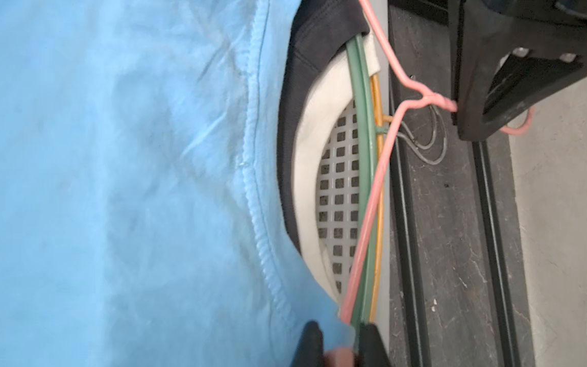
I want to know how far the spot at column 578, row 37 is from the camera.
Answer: 10.6 centimetres
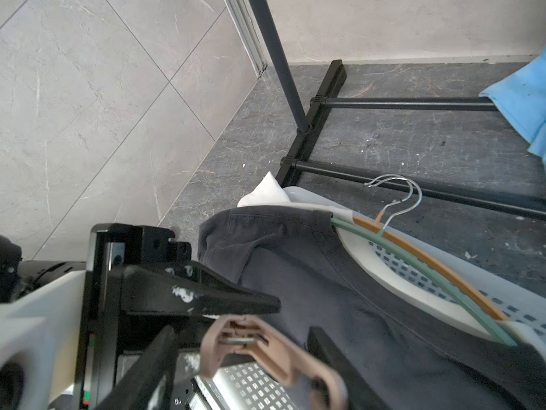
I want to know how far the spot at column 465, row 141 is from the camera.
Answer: 40.6 centimetres
